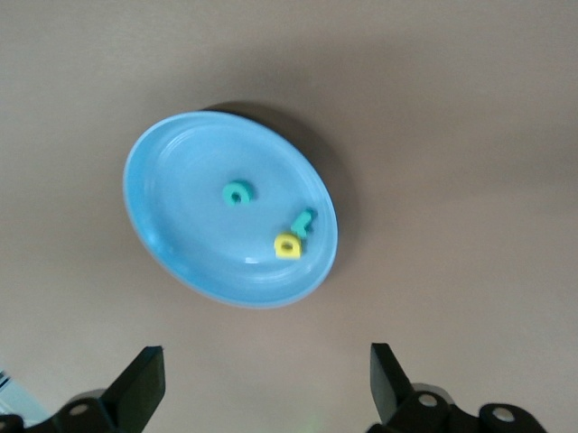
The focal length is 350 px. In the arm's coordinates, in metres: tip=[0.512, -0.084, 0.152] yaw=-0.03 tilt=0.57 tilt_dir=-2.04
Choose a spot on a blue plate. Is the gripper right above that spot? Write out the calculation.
Blue plate: at (181, 180)
Spot straight below the gripper: (324, 201)
Offset right in the picture ≈ -0.133 m
Offset up in the picture ≈ -0.003 m
Picture right, in the arm's axes = (cos(yaw), sin(yaw)) = (cos(-0.03), sin(-0.03)) = (1.000, -0.030)
Picture up, in the arm's axes = (-sin(yaw), cos(yaw)) = (0.030, 1.000)
Move = offset right × picture right + offset up × picture up = -0.133 × (1.000, -0.030) + (-0.003) × (0.030, 1.000) = (-0.133, 0.001) m
New position = tip + move = (0.512, -0.084) + (-0.133, 0.001) = (0.379, -0.083) m
Length of the move = √((-0.133)² + 0.001²) = 0.133 m
Lined up (within 0.02 m)? 0.133 ≥ 0.02, so no
